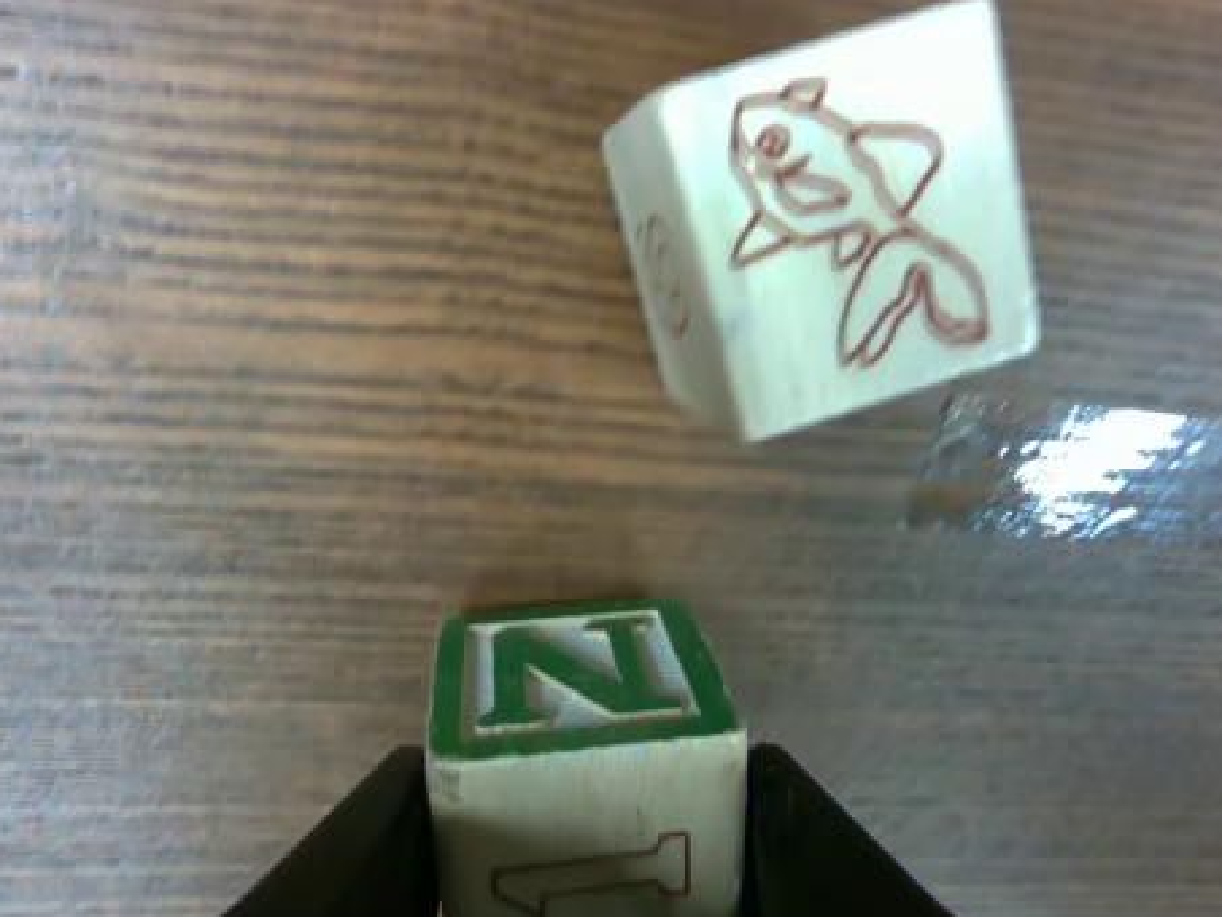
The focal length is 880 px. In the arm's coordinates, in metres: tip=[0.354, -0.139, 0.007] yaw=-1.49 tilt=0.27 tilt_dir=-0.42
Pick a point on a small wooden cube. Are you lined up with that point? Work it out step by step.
Small wooden cube: pixel (584, 740)
Spot straight below the gripper: (587, 792)
Error right in the picture ≈ -0.001 m
Error up in the picture ≈ 0.012 m
Picture right, in the arm's axes = (cos(yaw), sin(yaw)) = (cos(-1.49), sin(-1.49)) = (0.081, -0.997)
Picture up, in the arm's axes = (-sin(yaw), cos(yaw)) = (0.997, 0.081)
Move = error right * picture right + error up * picture up = -0.001 * (0.081, -0.997) + 0.012 * (0.997, 0.081) = (0.012, 0.002) m
Target = tip + move = (0.354, -0.139) + (0.012, 0.002) = (0.366, -0.137) m
Length of the move = sqrt(0.012^2 + 0.002^2) = 0.012 m
Lined up (within 0.02 m)? 0.012 < 0.02, so yes
